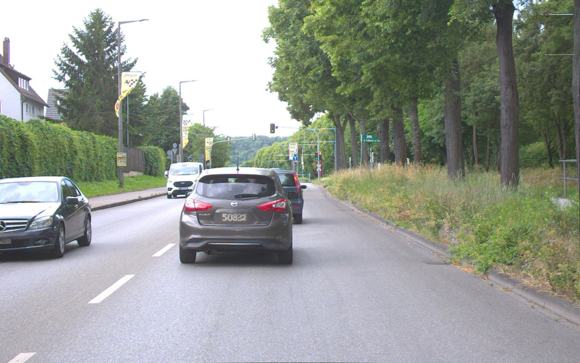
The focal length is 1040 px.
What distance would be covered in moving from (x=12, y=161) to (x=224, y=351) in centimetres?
3749

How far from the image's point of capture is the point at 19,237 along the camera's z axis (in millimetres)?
17920

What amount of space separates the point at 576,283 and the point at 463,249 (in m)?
6.63

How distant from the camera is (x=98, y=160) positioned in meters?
64.3

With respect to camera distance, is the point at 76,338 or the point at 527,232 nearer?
the point at 76,338

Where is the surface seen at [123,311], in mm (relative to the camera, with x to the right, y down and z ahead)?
(-1743, 1408, 10961)

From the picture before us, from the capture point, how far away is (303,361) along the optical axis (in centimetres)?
832

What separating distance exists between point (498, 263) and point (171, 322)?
597 cm

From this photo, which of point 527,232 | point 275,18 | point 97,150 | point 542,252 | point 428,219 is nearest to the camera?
point 542,252

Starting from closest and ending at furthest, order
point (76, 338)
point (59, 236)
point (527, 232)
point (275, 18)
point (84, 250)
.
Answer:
point (76, 338), point (527, 232), point (59, 236), point (84, 250), point (275, 18)

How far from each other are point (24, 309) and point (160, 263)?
520 cm

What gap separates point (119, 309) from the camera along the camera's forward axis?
11.2 metres

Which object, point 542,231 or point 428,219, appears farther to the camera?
point 428,219

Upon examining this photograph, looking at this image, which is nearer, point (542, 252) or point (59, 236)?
point (542, 252)

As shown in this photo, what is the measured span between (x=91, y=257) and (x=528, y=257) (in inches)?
308

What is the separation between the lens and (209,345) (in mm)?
8954

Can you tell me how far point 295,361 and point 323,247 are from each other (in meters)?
11.8

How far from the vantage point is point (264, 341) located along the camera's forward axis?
9.16m

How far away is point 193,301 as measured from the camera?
1197 centimetres

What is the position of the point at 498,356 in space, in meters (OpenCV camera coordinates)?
(1.74, 1.46, 8.52)

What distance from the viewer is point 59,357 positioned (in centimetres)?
845

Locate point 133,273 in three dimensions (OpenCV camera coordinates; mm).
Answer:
(-2217, 1372, 14895)

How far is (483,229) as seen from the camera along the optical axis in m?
18.3
